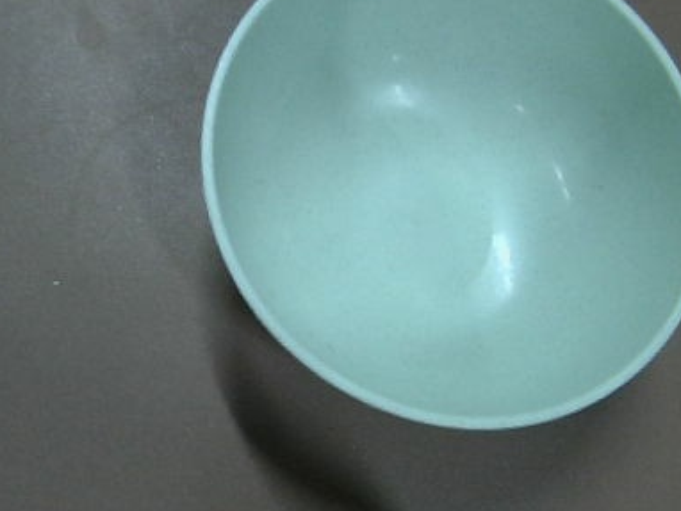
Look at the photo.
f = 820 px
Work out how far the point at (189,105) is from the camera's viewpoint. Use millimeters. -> 265
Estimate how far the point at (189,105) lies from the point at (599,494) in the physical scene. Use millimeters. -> 178
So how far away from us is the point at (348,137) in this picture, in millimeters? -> 265
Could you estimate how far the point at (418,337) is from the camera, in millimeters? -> 253
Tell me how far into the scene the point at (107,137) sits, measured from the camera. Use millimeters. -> 257
